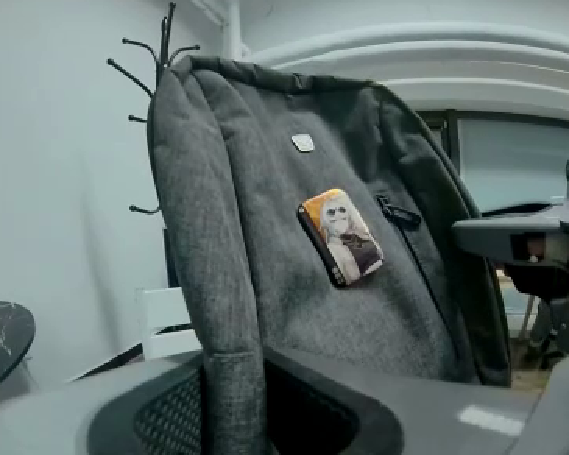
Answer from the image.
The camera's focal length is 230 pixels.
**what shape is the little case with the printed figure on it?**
it's a rectangle with rounded corners.

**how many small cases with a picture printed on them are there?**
there is one.

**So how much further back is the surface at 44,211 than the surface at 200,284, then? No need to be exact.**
698 mm.

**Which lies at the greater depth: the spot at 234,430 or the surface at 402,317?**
The surface at 402,317.

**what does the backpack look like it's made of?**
grey woven fabric

